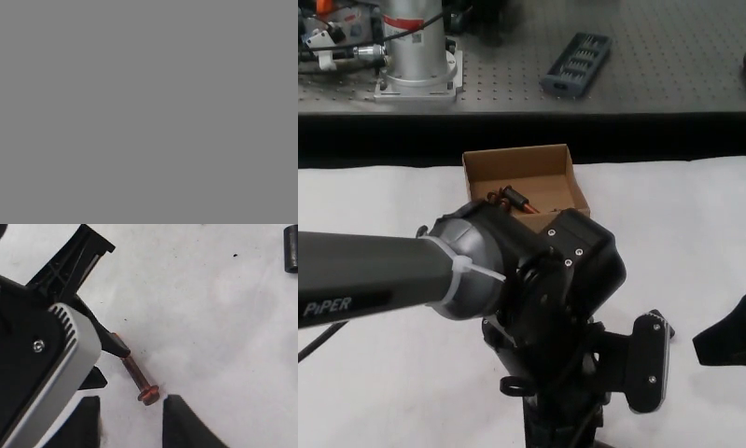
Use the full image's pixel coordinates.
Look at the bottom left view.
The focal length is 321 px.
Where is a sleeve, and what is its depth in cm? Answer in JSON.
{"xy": [296, 248], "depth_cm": 23.3}
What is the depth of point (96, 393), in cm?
29.4
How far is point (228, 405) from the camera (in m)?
0.25
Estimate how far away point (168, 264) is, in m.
0.29
